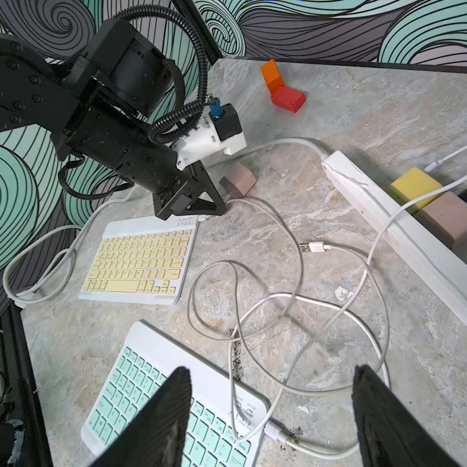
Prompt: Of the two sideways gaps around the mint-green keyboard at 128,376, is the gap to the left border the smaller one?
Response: yes

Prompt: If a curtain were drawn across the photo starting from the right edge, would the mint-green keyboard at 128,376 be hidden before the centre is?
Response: no

